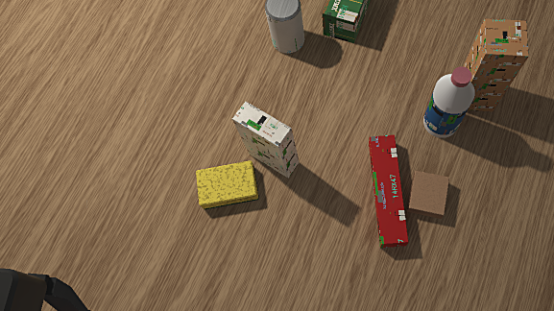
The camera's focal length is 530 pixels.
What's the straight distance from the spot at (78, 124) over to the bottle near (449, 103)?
Approximately 70.0 centimeters.

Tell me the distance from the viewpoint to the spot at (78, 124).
About 105.7 centimeters.

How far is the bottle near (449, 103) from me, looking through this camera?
It's 83.7 centimeters away.

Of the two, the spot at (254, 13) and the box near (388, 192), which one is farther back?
That's the spot at (254, 13).

